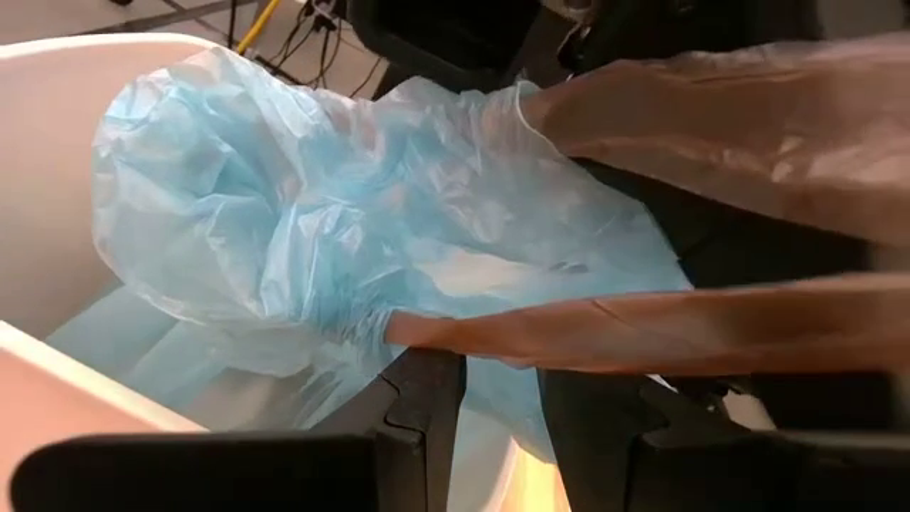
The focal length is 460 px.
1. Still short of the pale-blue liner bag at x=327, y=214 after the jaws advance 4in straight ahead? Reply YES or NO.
NO
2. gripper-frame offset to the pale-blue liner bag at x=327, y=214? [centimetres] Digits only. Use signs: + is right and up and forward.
-4.9, 2.2, 3.7
